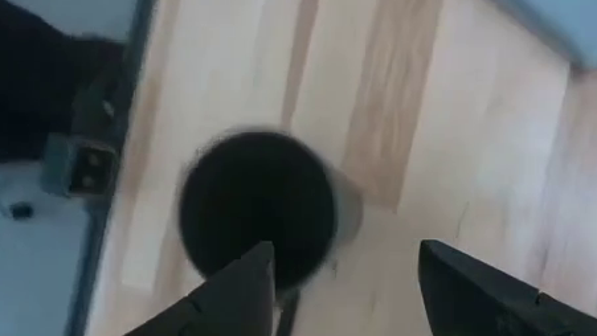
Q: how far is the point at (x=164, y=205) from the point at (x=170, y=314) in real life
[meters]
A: 0.295 meters
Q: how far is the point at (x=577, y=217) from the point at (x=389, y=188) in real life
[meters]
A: 0.118 meters
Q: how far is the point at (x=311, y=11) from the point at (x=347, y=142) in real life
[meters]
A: 0.103 meters
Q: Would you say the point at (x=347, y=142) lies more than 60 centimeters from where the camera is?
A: No
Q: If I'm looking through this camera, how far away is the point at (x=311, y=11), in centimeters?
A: 32.5 centimeters
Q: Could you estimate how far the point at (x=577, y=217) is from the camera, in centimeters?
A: 26.3 centimeters
